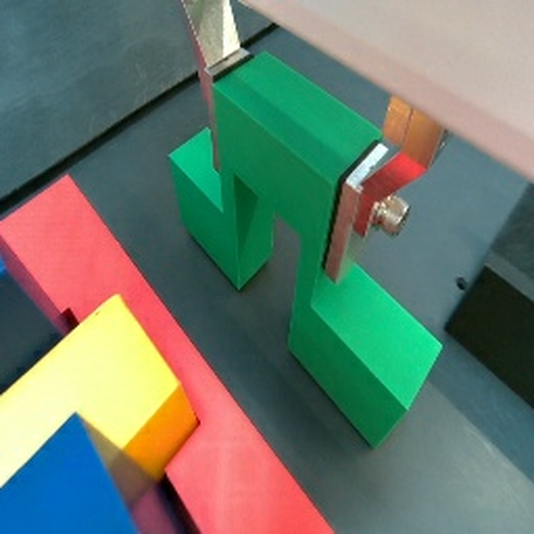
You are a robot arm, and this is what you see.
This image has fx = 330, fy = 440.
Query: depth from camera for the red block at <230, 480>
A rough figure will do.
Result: 11 centimetres
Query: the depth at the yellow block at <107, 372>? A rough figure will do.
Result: 10 centimetres
